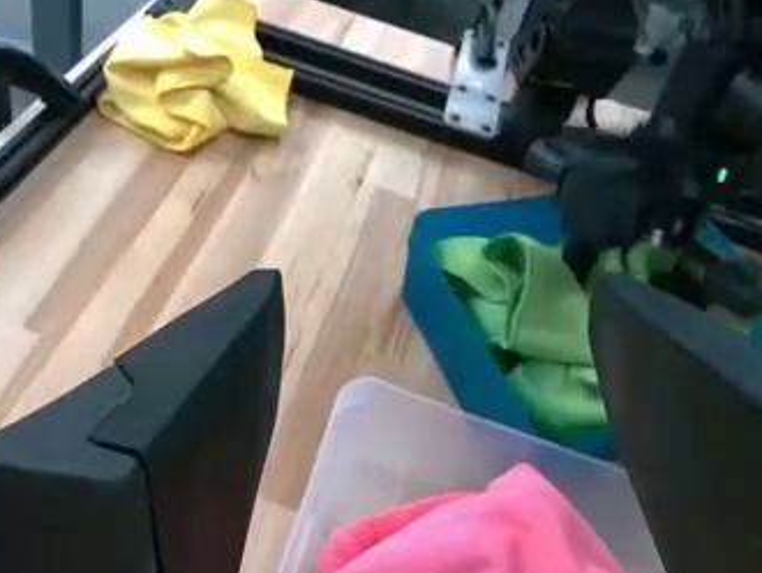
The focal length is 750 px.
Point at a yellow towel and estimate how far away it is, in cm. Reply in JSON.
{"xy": [197, 84], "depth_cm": 62.5}
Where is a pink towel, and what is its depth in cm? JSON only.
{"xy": [504, 539], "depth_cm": 34.4}
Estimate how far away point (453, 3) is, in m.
2.751
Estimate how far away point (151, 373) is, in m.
0.071
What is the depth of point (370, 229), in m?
0.601
